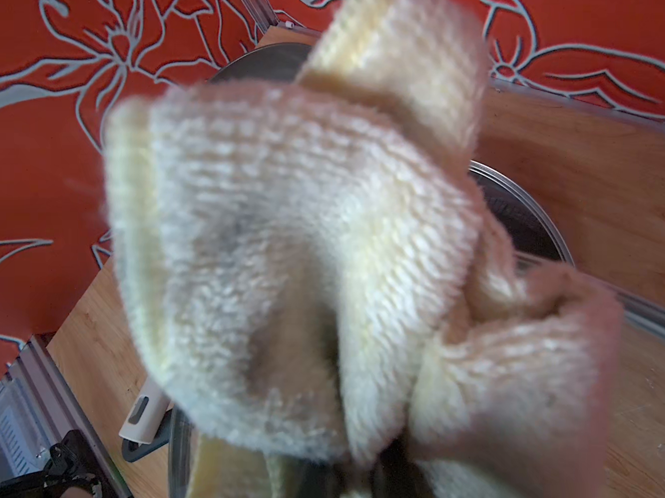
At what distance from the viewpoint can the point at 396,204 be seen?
0.055 metres

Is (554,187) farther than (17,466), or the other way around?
(17,466)

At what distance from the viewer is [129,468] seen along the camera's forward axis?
1.635ft

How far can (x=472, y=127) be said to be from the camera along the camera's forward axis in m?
0.060

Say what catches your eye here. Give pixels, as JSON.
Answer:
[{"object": "cloth", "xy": [301, 263]}]

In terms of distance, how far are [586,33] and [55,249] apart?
0.846m

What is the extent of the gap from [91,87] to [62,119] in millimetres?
65

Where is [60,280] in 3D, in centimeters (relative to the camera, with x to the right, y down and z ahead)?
(-49.3, 5.1, 65.7)

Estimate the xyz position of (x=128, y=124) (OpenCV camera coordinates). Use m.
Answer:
(-0.031, -0.018, 0.053)

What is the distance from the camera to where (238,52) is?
0.716m

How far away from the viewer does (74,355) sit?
608 millimetres

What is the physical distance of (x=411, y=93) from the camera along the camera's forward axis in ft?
0.192

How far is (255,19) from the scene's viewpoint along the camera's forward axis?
2.312ft

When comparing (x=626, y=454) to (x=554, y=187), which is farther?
(x=554, y=187)

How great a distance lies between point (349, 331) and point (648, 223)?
43.6 centimetres

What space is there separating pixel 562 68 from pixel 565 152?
0.328 ft

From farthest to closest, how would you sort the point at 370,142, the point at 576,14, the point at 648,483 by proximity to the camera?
the point at 576,14
the point at 648,483
the point at 370,142

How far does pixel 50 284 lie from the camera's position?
0.647 m
